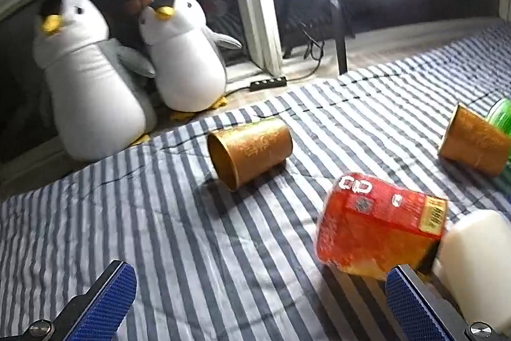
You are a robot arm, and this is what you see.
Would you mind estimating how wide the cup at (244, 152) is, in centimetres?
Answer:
6.0 centimetres
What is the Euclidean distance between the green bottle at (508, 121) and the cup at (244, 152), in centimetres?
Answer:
33.8 centimetres
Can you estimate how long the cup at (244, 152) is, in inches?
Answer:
4.0 inches
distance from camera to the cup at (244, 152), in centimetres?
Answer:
33.2 centimetres
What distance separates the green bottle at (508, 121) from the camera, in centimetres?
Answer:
29.0 centimetres
